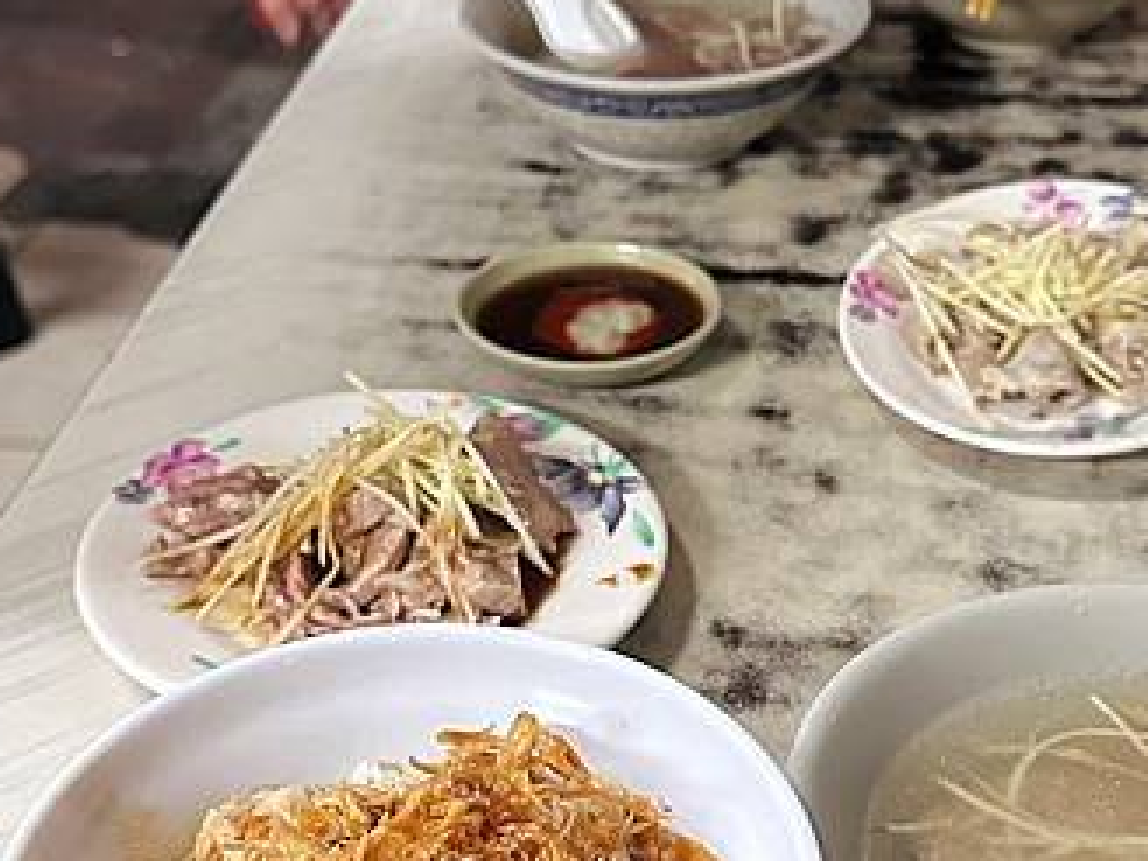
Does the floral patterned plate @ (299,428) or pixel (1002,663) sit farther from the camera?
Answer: The floral patterned plate @ (299,428) is deeper.
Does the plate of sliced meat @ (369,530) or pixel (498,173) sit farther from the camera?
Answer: Pixel (498,173) is deeper.
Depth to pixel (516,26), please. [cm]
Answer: I'd say 103.0 centimetres.
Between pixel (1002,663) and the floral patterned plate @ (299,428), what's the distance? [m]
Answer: About 0.214 metres, straight-line.
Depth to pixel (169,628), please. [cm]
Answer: 77.1 centimetres or so.
